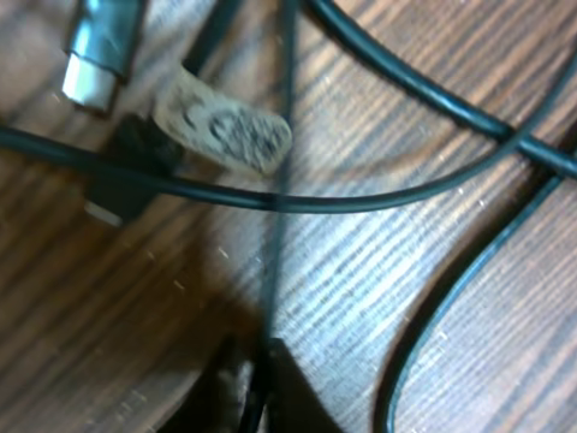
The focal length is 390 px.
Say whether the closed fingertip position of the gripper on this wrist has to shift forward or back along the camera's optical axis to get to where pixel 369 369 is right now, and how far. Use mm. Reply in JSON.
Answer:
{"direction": "forward", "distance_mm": 18}

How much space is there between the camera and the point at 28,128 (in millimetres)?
74

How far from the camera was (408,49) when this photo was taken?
9.2 cm

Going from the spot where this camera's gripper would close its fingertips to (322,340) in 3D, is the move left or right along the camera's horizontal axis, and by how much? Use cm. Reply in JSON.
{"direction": "right", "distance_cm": 1.7}

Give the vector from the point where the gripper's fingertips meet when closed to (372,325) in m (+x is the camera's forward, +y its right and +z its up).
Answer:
(0.014, 0.031, 0.004)

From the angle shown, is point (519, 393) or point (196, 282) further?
point (519, 393)

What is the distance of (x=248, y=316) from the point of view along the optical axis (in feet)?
0.321

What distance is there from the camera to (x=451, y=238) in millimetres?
109

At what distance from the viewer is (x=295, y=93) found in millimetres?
87

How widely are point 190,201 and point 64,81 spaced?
3.5 cm

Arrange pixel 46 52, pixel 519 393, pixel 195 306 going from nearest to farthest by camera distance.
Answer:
pixel 46 52 → pixel 195 306 → pixel 519 393

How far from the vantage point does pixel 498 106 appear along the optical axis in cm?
10.2

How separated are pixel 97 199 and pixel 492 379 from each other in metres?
0.126

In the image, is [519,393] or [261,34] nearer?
[261,34]

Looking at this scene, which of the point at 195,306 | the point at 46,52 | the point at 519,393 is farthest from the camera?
the point at 519,393

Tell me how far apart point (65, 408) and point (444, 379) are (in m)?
0.106

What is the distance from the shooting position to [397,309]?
11.0 centimetres

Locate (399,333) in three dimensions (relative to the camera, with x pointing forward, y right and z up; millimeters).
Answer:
(112, 31, -33)

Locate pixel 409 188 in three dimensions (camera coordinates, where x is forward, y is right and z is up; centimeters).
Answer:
(10.1, 3.0, 0.7)

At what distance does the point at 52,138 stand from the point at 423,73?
0.084m

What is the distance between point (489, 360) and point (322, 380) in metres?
0.054

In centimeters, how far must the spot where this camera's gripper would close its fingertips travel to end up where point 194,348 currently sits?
1.5

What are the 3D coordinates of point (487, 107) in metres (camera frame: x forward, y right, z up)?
(0.101, 0.050, 0.027)

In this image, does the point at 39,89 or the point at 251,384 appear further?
the point at 251,384

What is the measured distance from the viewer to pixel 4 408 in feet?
0.284

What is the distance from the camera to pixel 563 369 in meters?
0.134

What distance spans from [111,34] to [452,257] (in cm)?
9.8
